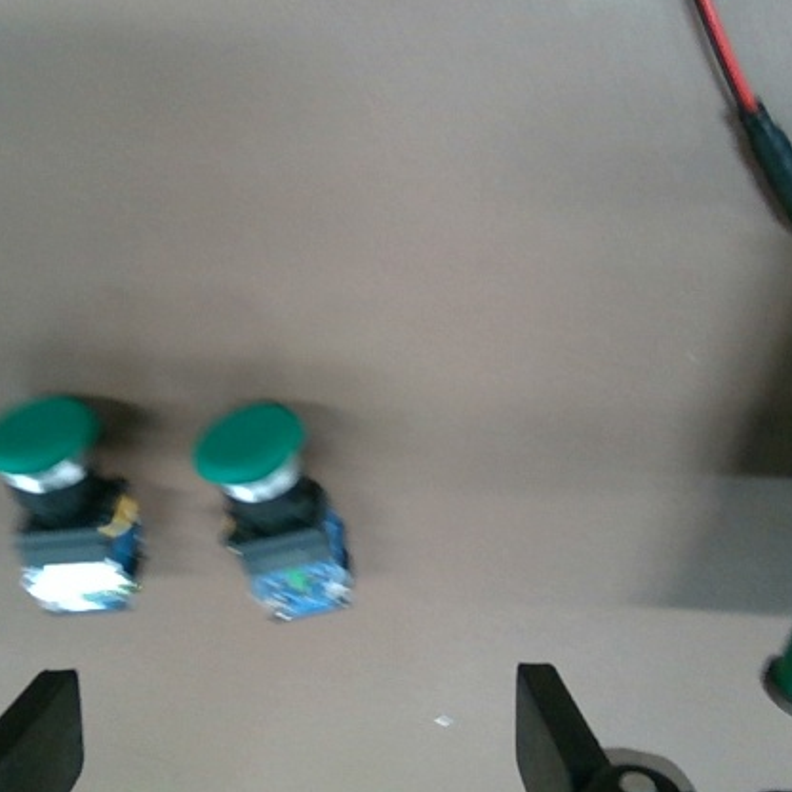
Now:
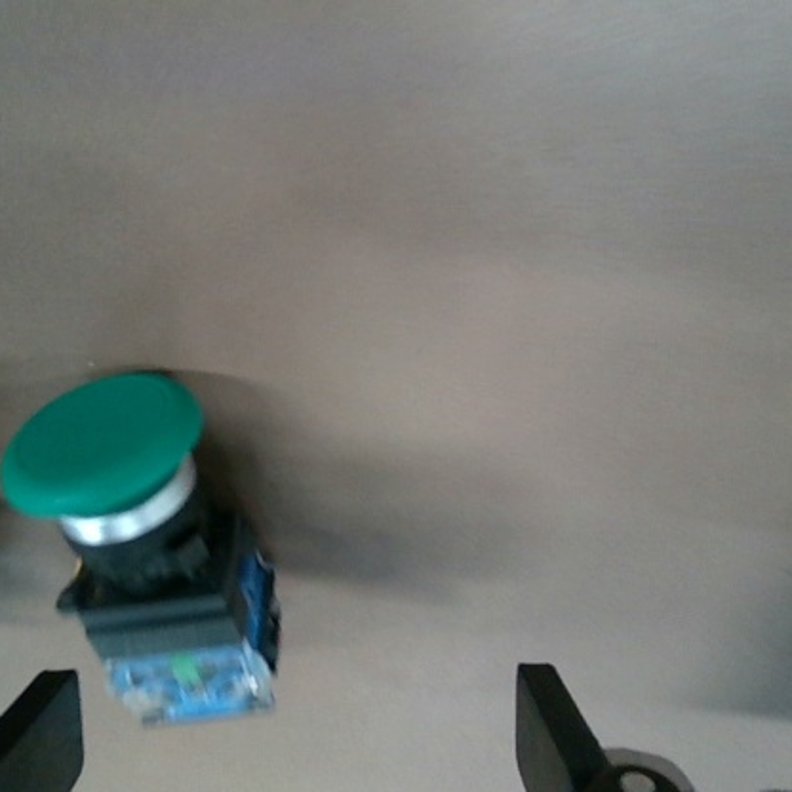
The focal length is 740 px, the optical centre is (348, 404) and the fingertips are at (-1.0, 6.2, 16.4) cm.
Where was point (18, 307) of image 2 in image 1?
[194, 372]
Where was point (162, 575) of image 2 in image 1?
[282, 519]
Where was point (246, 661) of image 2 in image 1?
[332, 573]
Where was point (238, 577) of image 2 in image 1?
[324, 521]
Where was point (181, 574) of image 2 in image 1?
[294, 516]
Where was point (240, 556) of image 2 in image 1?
[323, 509]
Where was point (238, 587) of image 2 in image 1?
[324, 527]
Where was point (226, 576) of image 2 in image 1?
[318, 518]
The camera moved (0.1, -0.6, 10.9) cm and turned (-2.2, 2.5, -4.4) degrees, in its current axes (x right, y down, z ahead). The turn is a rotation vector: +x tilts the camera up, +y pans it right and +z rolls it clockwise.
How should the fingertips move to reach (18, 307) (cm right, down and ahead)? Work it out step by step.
Match in image 1: (194, 372)
Lens distortion: small
With the camera's turn undone = (194, 372) rotated by (2.2, -2.5, 4.4) degrees = (164, 330)
Shift in x = 164 - 18 = 146 px
Pixels from centre = 164 - 348 = -184 px
Depth = (focal length * move right - pixels from centre * move ahead) / shift = (740 * 0.1 - (-184) * 10.9) / 146 = (74 - (-2005.6)) / 146 = 2079.6 / 146 = 14.2 cm
Right of the camera = (x - centre x) * depth / focal length = (18 - 348) * 14.2 / 740 = -6.3 cm
Down from the camera = (y - centre y) * depth / focal length = (307 - 404) * 14.2 / 740 = -1.9 cm
Offset = (right, down, depth) - fingertips = (-6.3, -1.9, 14.2) - (-1.0, 6.2, 16.4) = (-5.3, -8.1, -2.2) cm
Would closing now pinch that exact spot? no
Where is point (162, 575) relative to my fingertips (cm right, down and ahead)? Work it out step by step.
Match in image 1: (282, 519)
Lens distortion: small
With the camera's turn undone = (282, 519) rotated by (2.2, -2.5, 4.4) degrees = (242, 484)
Shift in y = 484 - 575 = -91 px
Pixels from centre = 484 - 404 = 80 px
Depth = (focal length * move down - pixels from centre * move ahead) / shift = (740 * (-0.6) - 80 * 10.9) / (-91) = (-444 - 872) / (-91) = -1316 / (-91) = 14.5 cm
Right of the camera = (x - centre x) * depth / focal length = (162 - 348) * 14.5 / 740 = -3.6 cm
Down from the camera = (y - centre y) * depth / focal length = (575 - 404) * 14.5 / 740 = 3.4 cm
Offset = (right, down, depth) - fingertips = (-3.6, 3.4, 14.5) - (-1.0, 6.2, 16.4) = (-2.6, -2.8, -1.9) cm
Would closing now pinch that exact spot? no
